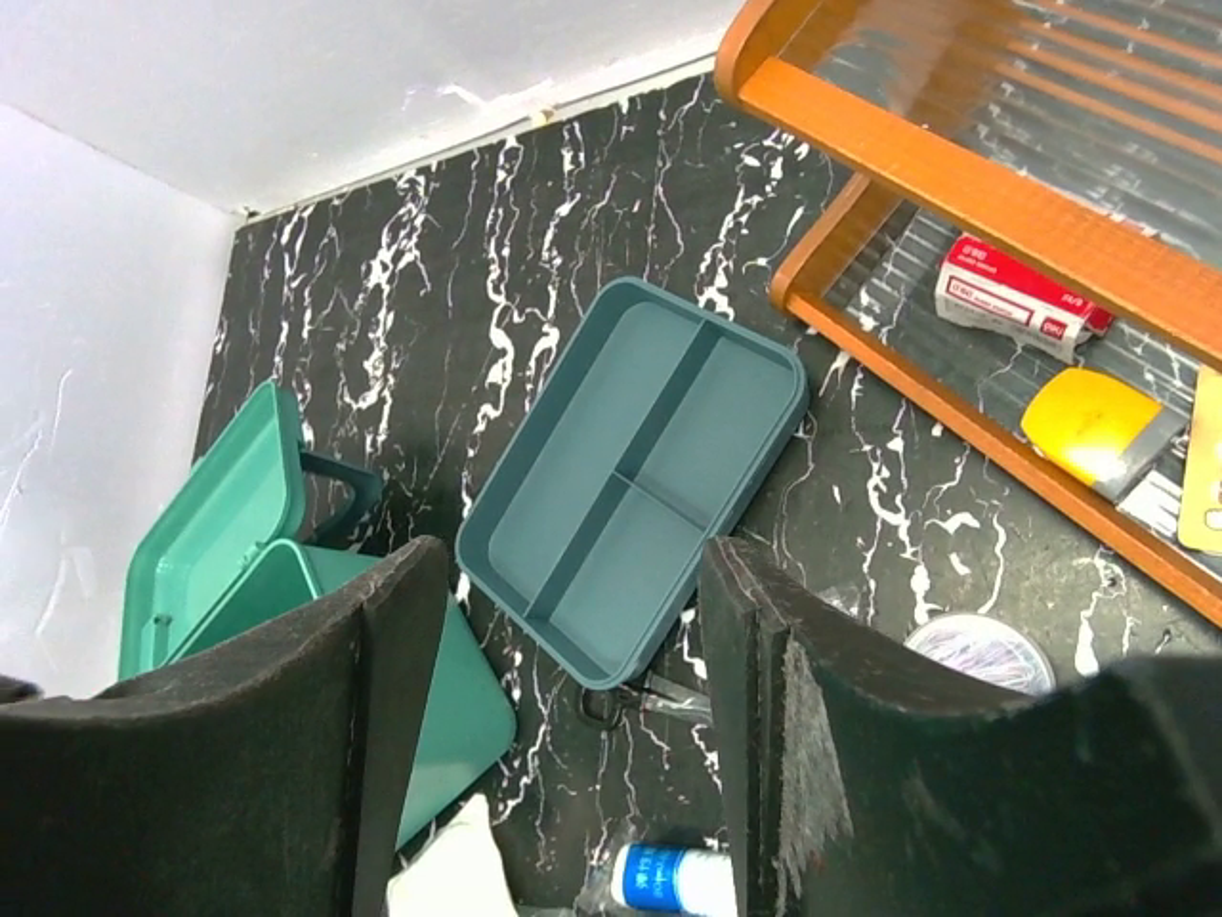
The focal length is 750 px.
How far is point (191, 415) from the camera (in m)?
0.761
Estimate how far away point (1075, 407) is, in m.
0.324
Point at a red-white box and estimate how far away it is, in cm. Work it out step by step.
Location: (990, 291)
Endpoints: (942, 269), (1083, 340)
Span in pixels = sqrt((1083 - 942)^2 + (340 - 269)^2) = 158 px
Real span: about 6.9 cm
Depth = focal length * real span / span in pixels = 750 * 6.9 / 158 = 32.8 cm
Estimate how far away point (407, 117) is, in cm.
63.1
